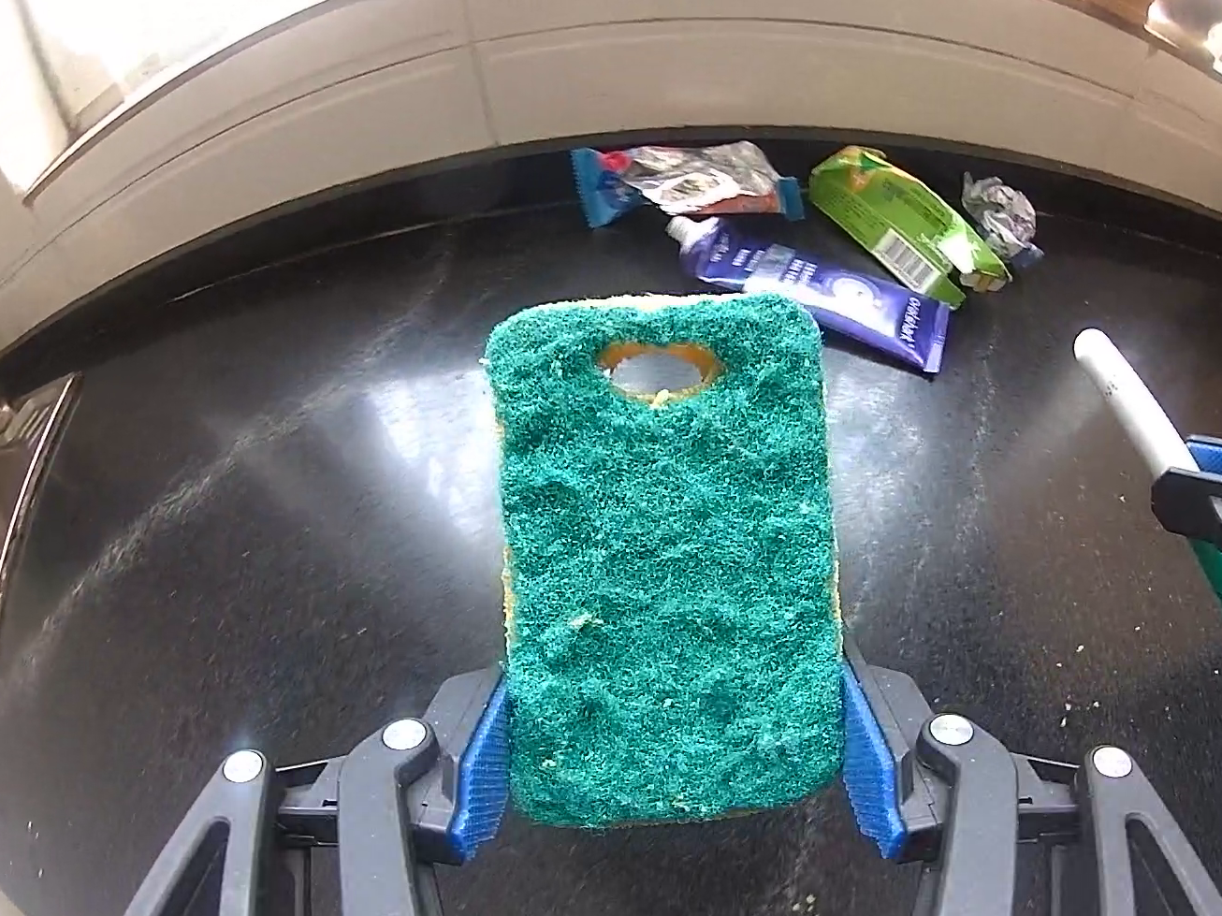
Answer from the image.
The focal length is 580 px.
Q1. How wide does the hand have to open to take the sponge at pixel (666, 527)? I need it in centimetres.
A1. 5.7 centimetres

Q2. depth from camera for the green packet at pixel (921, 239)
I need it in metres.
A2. 0.267 metres

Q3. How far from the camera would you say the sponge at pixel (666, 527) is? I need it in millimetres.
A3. 96 millimetres

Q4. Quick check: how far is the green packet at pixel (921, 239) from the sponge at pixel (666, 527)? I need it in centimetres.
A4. 25.6 centimetres

